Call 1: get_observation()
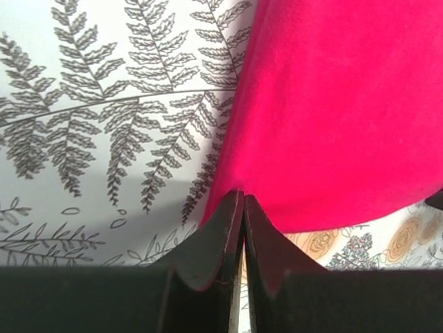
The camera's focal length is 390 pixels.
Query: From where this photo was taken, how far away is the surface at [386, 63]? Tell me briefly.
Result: Depth: 170 millimeters.
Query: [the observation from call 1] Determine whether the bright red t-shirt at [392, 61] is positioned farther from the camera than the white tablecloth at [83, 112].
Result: Yep
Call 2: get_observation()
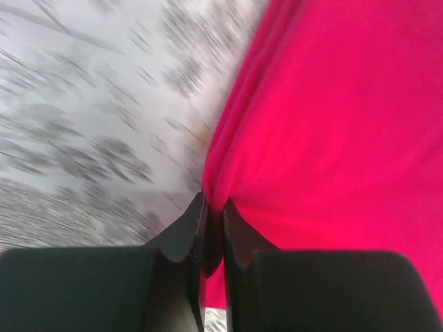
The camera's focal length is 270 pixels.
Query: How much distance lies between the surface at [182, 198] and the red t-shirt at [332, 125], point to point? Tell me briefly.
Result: About 90 millimeters.
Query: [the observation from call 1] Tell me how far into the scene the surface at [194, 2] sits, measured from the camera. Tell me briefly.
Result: Close to 112 millimeters.
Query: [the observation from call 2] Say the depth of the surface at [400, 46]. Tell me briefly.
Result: Approximately 128 millimeters.
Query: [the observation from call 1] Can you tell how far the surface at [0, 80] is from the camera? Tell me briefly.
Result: The camera is 94 millimeters from the surface at [0, 80].
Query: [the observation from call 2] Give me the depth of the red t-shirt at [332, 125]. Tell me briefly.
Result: 136 millimeters.
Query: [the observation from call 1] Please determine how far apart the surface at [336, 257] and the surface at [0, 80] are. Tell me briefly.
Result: Estimated: 195 millimeters.
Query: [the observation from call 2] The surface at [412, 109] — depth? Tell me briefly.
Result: It's roughly 140 millimeters from the lens.
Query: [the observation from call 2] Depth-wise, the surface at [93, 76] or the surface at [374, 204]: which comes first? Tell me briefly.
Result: The nearer one is the surface at [93, 76].
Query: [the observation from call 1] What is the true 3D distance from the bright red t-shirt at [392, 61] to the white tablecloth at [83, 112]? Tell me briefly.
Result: Roughly 136 millimeters in a straight line.
